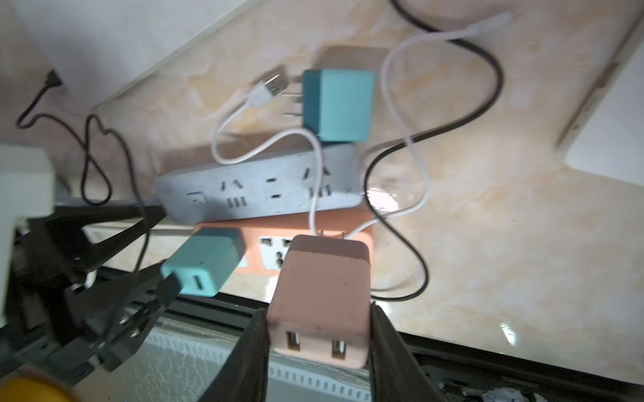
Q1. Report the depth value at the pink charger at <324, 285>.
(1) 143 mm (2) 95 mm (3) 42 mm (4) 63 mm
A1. (2)

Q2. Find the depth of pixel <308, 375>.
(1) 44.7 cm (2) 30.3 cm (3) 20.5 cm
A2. (2)

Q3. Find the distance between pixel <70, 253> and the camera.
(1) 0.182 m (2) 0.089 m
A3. (1)

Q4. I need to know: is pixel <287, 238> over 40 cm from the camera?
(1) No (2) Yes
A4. (1)

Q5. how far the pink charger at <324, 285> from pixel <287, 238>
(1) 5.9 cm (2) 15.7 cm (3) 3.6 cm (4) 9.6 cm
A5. (4)

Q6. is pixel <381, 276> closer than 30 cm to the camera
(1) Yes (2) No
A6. (1)

